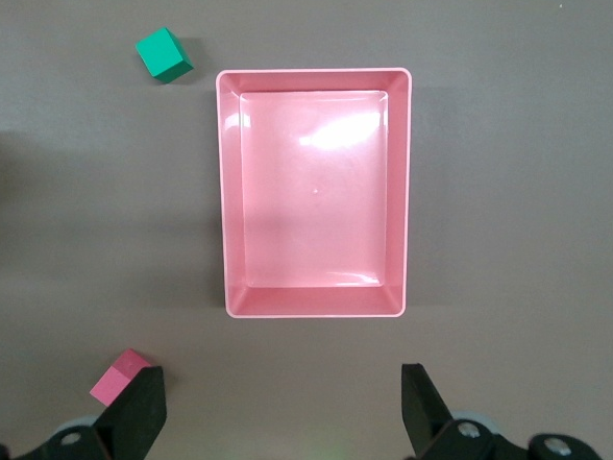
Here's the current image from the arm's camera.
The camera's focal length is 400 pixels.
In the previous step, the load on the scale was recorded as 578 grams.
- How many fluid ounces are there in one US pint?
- There are 16 US fluid ounces in one US pint.
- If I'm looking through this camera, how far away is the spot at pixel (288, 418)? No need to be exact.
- 68 cm
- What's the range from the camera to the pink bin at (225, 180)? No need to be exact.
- 53 cm
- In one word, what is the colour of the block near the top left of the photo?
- Green
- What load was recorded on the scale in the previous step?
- The recorded load was 578 grams.
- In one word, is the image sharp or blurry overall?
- Sharp
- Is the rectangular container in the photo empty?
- Yes, it is empty.
